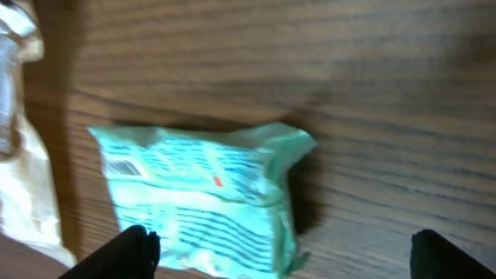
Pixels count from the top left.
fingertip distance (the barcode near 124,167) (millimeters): 119
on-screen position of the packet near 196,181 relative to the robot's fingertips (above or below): above
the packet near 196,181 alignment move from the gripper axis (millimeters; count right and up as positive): (-41, -25)
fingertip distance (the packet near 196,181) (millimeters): 79
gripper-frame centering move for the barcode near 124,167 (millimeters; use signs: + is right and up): (-81, -31)
